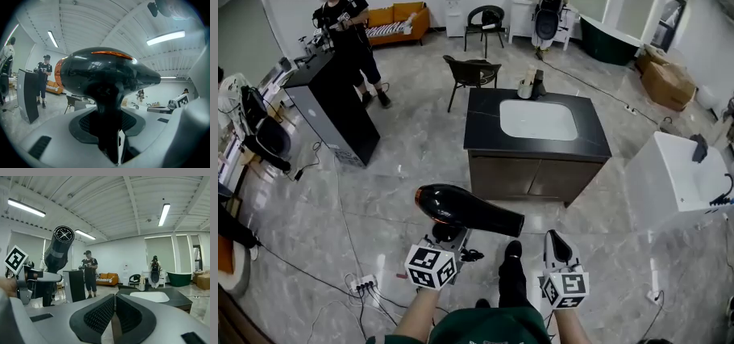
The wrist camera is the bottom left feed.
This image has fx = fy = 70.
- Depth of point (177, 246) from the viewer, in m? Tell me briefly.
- Seen from the camera, point (177, 246) lies at a depth of 2.264 m.
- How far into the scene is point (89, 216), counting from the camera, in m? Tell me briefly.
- The camera is separated from point (89, 216) by 2.185 m.
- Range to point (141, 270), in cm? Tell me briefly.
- In camera coordinates, point (141, 270) has a depth of 311.3 cm.
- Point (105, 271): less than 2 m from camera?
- No
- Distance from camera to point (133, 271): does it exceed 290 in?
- No
